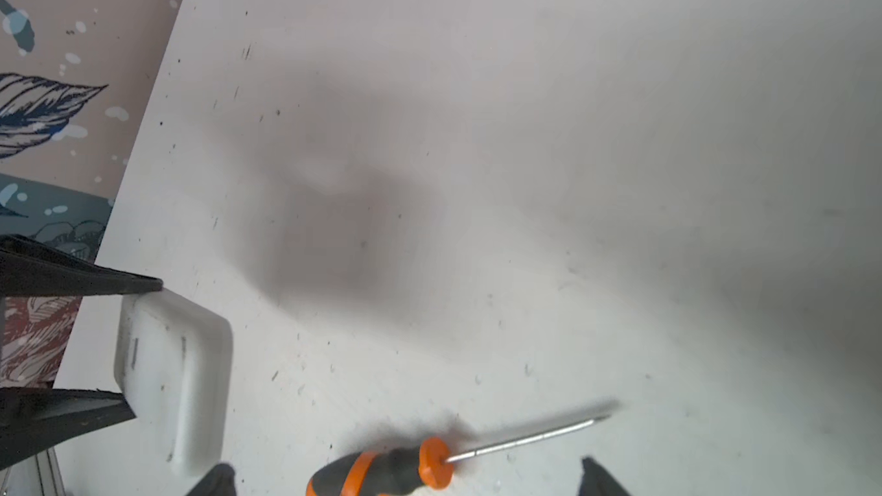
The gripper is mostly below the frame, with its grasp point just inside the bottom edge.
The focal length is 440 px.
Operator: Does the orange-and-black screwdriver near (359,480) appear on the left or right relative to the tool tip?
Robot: left
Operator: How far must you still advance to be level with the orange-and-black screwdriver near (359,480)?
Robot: approx. 7 cm
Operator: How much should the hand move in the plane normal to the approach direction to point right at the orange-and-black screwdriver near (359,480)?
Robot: 2 cm left; 10 cm down
